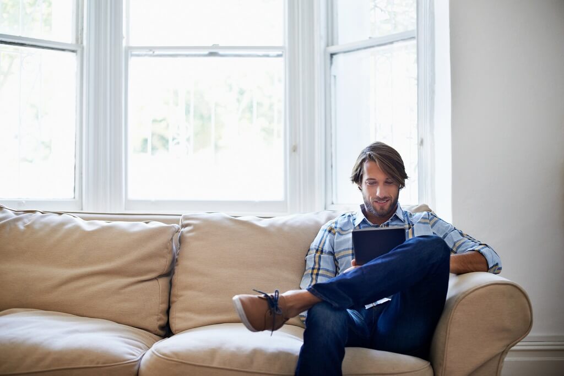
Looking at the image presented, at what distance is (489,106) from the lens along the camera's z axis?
248cm

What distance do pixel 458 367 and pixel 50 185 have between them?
2.44m

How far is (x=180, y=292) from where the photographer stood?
79.0 inches

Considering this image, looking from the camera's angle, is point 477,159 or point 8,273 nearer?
point 8,273

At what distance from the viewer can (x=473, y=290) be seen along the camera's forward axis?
5.10 feet

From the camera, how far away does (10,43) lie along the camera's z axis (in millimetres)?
2926

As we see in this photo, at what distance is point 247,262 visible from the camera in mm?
2033

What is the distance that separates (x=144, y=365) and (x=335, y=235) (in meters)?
0.87

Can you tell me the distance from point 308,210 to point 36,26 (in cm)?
193

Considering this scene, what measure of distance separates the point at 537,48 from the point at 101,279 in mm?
2258

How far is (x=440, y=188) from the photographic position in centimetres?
260

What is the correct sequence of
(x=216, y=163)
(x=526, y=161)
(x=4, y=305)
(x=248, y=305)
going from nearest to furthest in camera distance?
1. (x=248, y=305)
2. (x=4, y=305)
3. (x=526, y=161)
4. (x=216, y=163)

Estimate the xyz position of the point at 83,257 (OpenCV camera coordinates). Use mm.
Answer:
(-799, 280, 2049)

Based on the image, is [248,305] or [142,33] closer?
[248,305]

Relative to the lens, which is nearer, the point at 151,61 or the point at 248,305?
the point at 248,305

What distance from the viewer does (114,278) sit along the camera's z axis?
2.01 metres

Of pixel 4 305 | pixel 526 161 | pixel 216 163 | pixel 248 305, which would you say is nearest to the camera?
pixel 248 305

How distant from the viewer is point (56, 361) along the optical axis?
158 centimetres

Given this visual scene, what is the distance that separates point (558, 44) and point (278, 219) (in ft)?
5.26

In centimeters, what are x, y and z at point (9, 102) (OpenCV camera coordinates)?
(-157, -49, 293)

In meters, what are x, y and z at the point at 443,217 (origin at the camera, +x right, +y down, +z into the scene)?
(0.82, 0.15, 2.57)

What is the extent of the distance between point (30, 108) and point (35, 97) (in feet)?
0.24

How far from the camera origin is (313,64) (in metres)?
2.98
